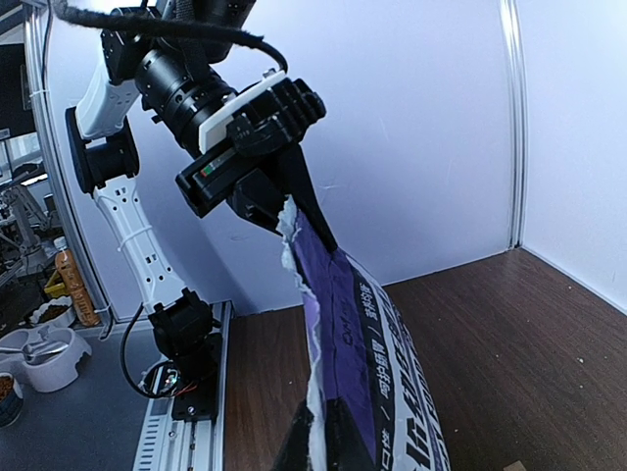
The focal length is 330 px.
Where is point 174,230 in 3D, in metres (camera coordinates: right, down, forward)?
(-0.286, -0.007, 0.621)

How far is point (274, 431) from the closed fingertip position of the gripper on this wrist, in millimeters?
358

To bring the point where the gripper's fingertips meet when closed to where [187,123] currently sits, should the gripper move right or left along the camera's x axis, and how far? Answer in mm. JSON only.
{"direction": "left", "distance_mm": 92}

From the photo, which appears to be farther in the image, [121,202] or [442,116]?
[442,116]

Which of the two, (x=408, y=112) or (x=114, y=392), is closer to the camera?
(x=114, y=392)

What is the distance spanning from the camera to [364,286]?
0.685 feet

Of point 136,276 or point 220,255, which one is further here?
point 220,255

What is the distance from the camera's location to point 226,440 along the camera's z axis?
370 mm

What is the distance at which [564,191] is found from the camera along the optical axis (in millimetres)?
582

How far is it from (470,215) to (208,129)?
0.69m

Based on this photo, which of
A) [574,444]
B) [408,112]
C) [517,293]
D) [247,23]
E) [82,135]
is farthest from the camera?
[408,112]

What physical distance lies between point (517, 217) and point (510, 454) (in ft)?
2.02

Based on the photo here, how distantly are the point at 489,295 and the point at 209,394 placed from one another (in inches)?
20.67

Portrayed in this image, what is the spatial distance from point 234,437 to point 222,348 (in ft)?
0.64

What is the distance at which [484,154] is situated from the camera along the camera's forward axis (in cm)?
68.3

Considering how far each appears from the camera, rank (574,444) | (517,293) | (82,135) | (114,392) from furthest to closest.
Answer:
(517,293) > (114,392) > (82,135) > (574,444)

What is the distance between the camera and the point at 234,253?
661mm

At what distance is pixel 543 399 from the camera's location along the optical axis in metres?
0.34

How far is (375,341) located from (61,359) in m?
0.61

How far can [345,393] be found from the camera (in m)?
0.11

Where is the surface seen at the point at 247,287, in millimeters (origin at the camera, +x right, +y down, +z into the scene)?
(-151, 116, 692)

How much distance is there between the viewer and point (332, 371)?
11.0 cm

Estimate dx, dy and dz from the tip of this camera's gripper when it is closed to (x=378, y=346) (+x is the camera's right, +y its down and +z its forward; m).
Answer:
(0.029, 0.003, 0.069)

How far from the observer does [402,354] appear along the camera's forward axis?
18.0 cm

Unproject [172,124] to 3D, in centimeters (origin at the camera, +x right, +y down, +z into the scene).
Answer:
(-10.6, -7.9, 21.7)

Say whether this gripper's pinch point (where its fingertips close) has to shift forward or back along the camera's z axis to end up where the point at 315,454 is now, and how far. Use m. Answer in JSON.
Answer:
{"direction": "back", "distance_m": 0.029}

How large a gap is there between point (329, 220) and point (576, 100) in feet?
1.89
